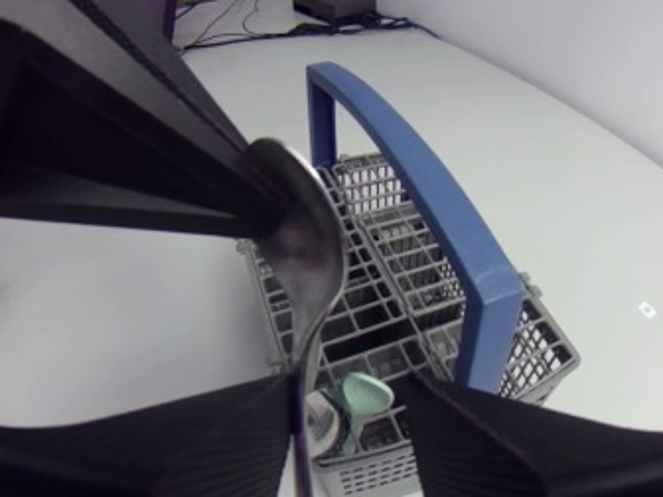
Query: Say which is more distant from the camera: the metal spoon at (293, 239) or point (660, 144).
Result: My answer is point (660, 144).
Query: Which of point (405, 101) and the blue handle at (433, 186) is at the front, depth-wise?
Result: The blue handle at (433, 186).
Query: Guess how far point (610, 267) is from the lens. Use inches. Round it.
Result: Close to 16 inches.
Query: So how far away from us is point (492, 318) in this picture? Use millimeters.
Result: Around 140 millimeters.
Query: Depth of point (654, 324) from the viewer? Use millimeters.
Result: Looks like 343 millimeters.
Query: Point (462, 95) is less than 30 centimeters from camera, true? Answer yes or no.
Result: No.
